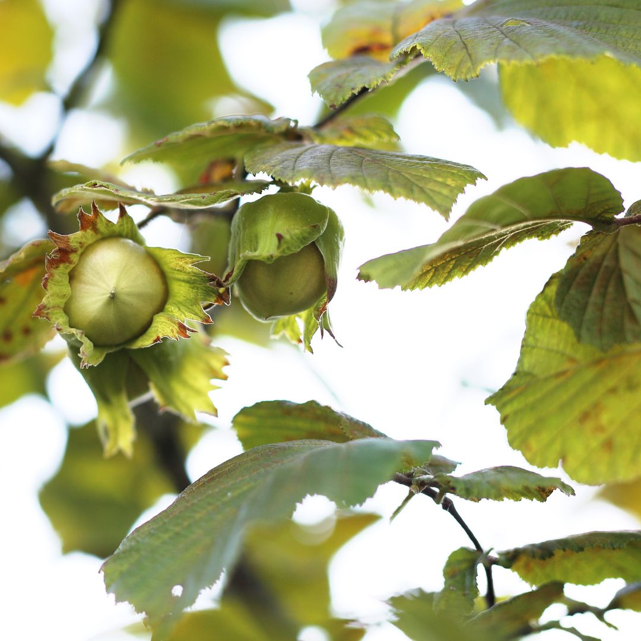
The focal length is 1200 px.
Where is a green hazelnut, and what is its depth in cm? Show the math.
Pixel: (114, 291)
Edges: (95, 343), (134, 242)
Apparent size = √((134 − 95)² + (343 − 242)²) = 108 px
Actual size ≈ 2.0 cm
Distance from the camera = focal length × actual size ÷ apparent size = 1200 × 2.0 ÷ 108 = 22.2 cm
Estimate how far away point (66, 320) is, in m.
0.222
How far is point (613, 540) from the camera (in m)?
0.216
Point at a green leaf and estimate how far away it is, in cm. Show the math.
Pixel: (238, 507)
Edges: (107, 584), (432, 441)
Apparent size = √((432 − 107)² + (584 − 441)²) = 355 px
Actual size ≈ 5.9 cm
Distance from the camera = focal length × actual size ÷ apparent size = 1200 × 5.9 ÷ 355 = 19.9 cm
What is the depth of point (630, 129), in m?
0.268
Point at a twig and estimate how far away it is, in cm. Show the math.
Pixel: (462, 523)
Edges: (400, 473), (495, 599)
Apparent size = √((495 − 400)² + (599 − 473)²) = 158 px
Actual size ≈ 2.9 cm
Distance from the camera = focal length × actual size ÷ apparent size = 1200 × 2.9 ÷ 158 = 22.0 cm
